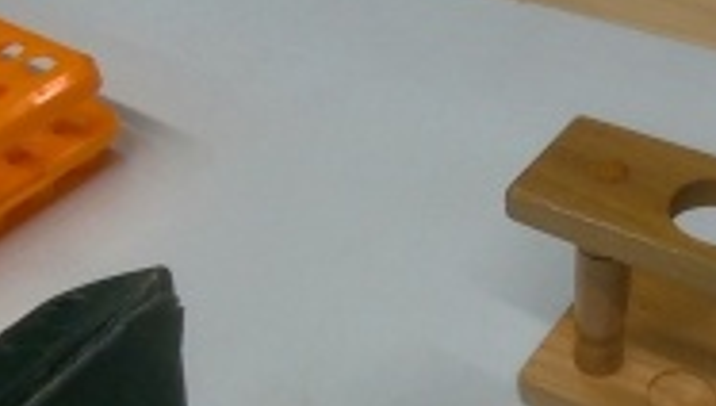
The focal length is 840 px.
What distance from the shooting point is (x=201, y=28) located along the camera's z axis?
462 millimetres

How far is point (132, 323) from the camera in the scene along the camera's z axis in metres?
0.078

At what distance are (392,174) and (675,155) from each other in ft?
0.535

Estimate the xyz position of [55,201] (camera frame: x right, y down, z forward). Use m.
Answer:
(-0.121, 0.000, 0.366)

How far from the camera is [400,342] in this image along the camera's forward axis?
272 millimetres

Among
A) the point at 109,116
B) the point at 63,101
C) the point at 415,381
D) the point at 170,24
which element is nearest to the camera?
the point at 415,381

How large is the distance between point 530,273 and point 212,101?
0.620 feet

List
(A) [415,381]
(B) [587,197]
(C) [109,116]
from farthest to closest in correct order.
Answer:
(C) [109,116], (A) [415,381], (B) [587,197]

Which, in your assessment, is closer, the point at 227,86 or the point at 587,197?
the point at 587,197

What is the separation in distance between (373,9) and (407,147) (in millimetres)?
123

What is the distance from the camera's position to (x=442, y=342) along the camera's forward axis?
269 millimetres

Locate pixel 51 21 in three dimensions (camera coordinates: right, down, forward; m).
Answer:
(-0.165, -0.099, 0.497)

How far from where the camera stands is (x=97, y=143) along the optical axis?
14.37 inches

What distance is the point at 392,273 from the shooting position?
0.973 feet

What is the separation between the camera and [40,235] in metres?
0.350

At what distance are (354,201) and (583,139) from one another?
14.5 centimetres

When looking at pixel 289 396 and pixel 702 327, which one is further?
pixel 289 396

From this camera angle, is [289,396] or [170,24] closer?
[289,396]

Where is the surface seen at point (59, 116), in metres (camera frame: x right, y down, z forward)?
(-0.119, -0.034, 0.365)

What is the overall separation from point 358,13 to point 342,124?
99 millimetres

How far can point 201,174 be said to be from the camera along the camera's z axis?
0.364 metres

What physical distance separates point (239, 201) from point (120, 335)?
0.883ft

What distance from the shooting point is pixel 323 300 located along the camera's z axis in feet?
0.963
